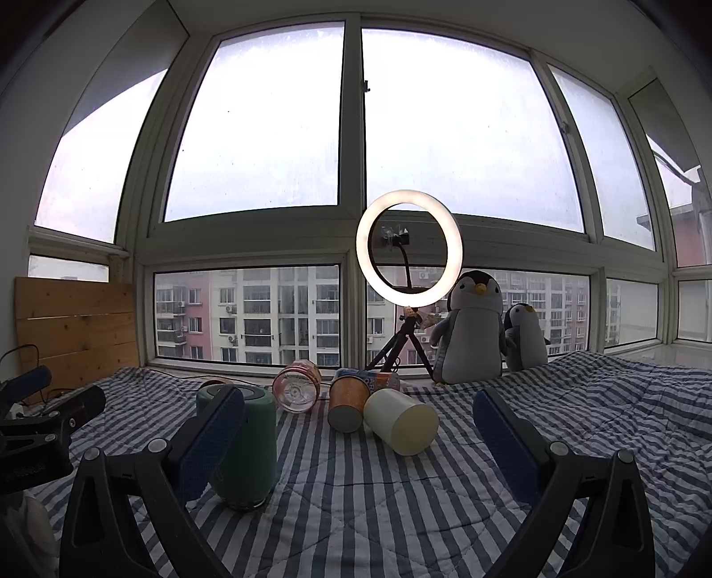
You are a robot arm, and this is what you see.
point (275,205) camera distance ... 0.71 m
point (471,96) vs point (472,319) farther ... point (471,96)
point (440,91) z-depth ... 0.73 m
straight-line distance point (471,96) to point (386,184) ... 0.55 m
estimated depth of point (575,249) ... 0.70 m
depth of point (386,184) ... 0.75 m
